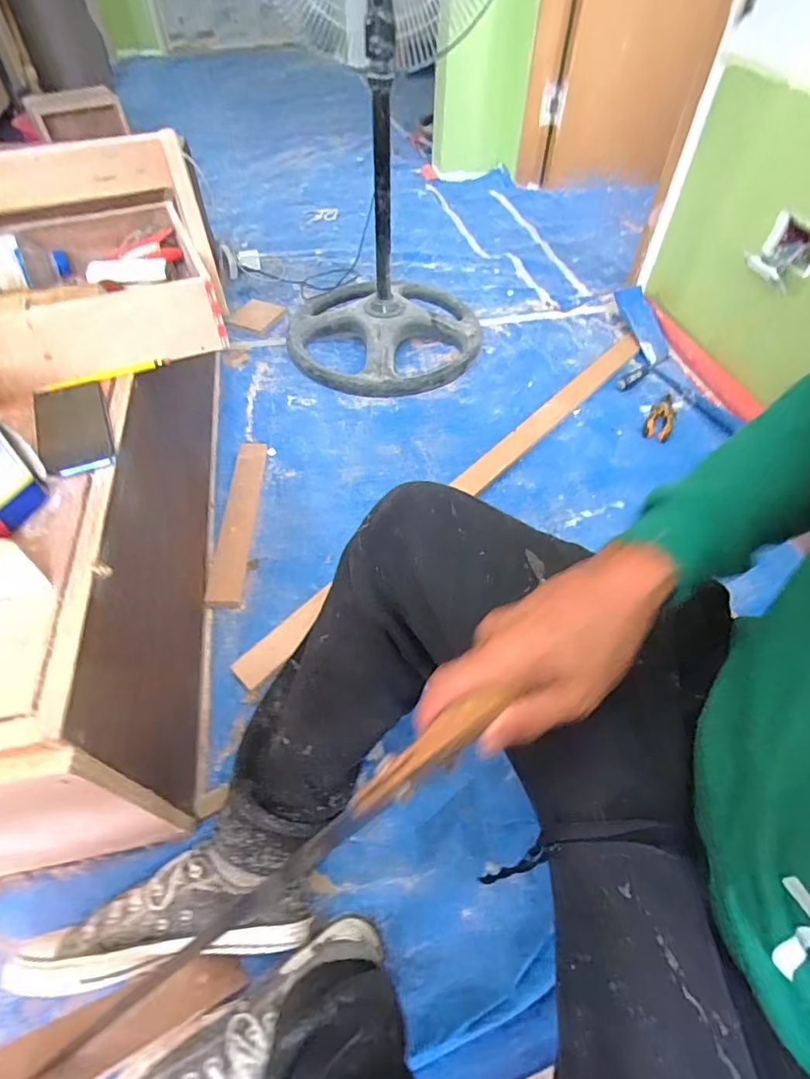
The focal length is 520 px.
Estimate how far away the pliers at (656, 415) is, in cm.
112.1
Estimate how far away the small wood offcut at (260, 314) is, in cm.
137.0
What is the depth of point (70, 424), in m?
0.58
